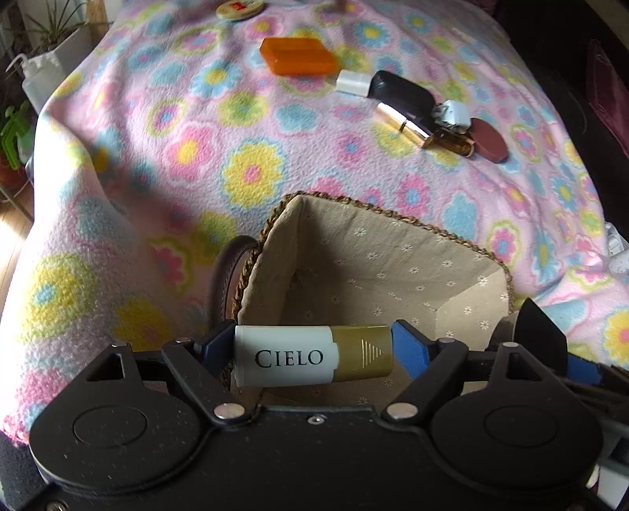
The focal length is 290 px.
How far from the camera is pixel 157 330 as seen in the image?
14.8 centimetres

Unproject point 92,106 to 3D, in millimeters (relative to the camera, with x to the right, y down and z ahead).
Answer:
(-261, -174, 233)

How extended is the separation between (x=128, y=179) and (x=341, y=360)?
0.857 ft

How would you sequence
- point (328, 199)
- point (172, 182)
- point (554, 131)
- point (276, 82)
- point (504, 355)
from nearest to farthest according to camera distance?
point (504, 355), point (328, 199), point (172, 182), point (276, 82), point (554, 131)

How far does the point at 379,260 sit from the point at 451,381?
0.632 feet

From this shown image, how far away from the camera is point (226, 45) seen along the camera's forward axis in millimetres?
287

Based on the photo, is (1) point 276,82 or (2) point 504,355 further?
(1) point 276,82

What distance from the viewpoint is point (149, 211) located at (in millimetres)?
251

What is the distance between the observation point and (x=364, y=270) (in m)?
0.277

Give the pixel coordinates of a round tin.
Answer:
[240, 6]

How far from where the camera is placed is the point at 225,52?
0.282 metres

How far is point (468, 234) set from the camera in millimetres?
265

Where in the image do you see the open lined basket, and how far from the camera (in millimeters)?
(393,219), 229 millimeters

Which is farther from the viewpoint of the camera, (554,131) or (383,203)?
(554,131)

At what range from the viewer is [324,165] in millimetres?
249

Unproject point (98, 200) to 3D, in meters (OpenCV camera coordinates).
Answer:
(-0.141, -0.036, 0.148)

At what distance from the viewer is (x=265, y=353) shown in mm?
123

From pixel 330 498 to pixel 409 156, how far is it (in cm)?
28.5

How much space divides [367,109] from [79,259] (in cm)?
30.5
